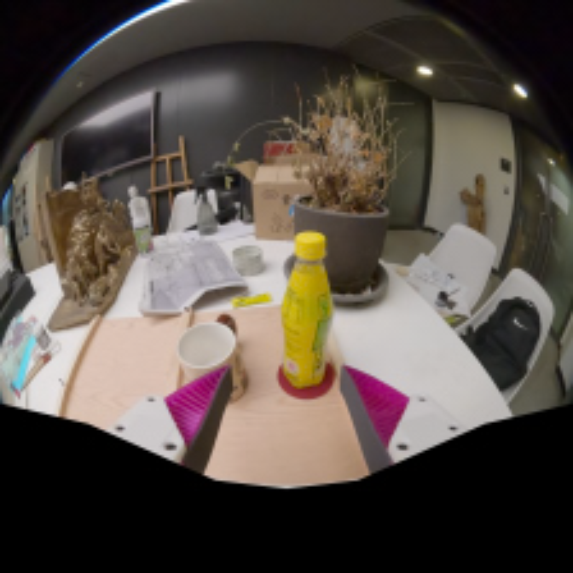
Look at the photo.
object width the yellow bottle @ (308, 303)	5.4 cm.
